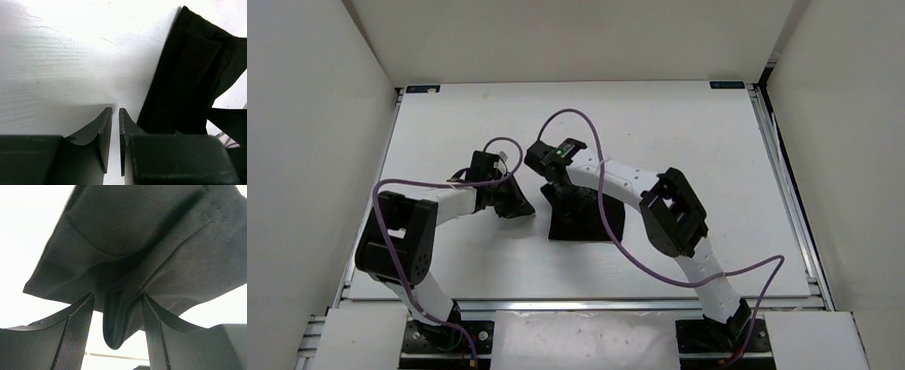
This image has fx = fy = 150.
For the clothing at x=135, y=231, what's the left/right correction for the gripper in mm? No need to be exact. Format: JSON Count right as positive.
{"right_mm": 15}
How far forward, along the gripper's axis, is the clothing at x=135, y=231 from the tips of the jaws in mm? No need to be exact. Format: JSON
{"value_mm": 16}
